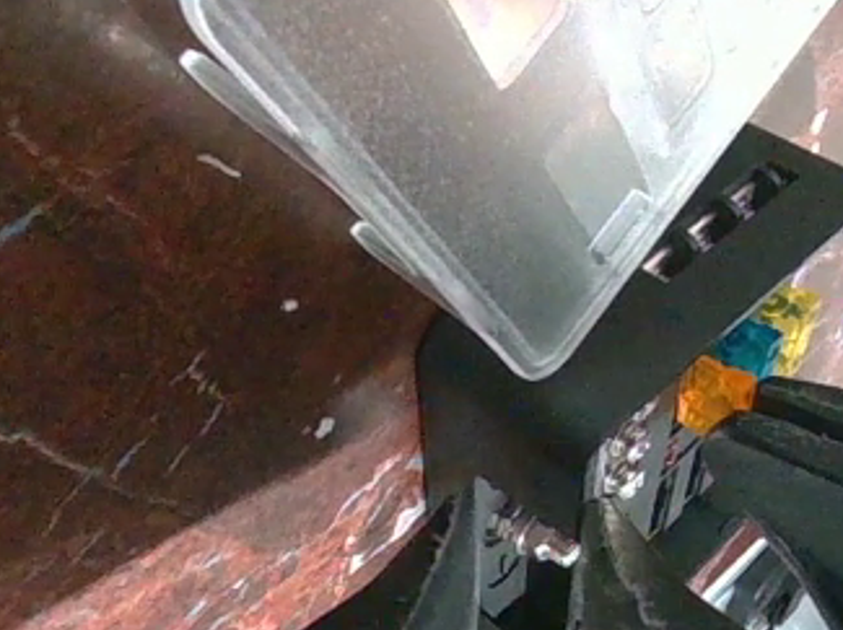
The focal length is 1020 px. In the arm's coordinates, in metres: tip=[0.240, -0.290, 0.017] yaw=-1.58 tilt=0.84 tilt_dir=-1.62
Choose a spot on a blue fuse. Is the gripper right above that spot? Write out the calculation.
Blue fuse: pixel (763, 343)
Going straight down, the gripper lands at: (481, 500)
Error right in the image ≈ 0.055 m
Error up in the image ≈ -0.002 m
Image right, in the arm's axes = (cos(yaw), sin(yaw)) = (cos(-1.58), sin(-1.58)) = (-0.009, -1.000)
Image up, in the arm's axes = (-sin(yaw), cos(yaw)) = (1.000, -0.009)
Move = error right × image right + error up × image up = 0.055 × (-0.009, -1.000) + (-0.002) × (1.000, -0.009) = (-0.002, -0.055) m
New position = tip + move = (0.240, -0.290) + (-0.002, -0.055) = (0.238, -0.345) m
Length of the move = √((-0.002)² + (-0.055)²) = 0.055 m
Lined up (within 0.02 m)? 0.055 ≥ 0.02, so no
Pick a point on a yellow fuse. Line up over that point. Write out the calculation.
Yellow fuse: pixel (717, 392)
Going straight down, the gripper lands at: (481, 500)
Error right in the image ≈ 0.040 m
Error up in the image ≈ -0.002 m
Image right, in the arm's axes = (cos(yaw), sin(yaw)) = (cos(-1.58), sin(-1.58)) = (-0.009, -1.000)
Image up, in the arm's axes = (-sin(yaw), cos(yaw)) = (1.000, -0.009)
Move = error right × image right + error up × image up = 0.040 × (-0.009, -1.000) + (-0.002) × (1.000, -0.009) = (-0.002, -0.040) m
New position = tip + move = (0.240, -0.290) + (-0.002, -0.040) = (0.238, -0.330) m
Length of the move = √((-0.002)² + (-0.040)²) = 0.040 m
Lined up to begin with (within 0.02 m)? 0.040 ≥ 0.02, so no
